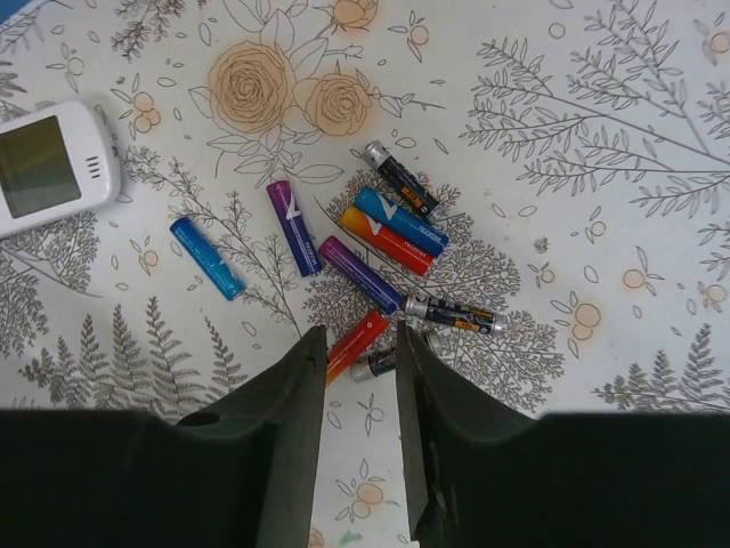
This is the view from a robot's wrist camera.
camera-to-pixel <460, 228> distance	8 inches
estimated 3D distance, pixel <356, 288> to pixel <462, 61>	4 inches
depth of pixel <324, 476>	9 inches
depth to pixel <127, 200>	8 inches
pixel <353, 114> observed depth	8 inches
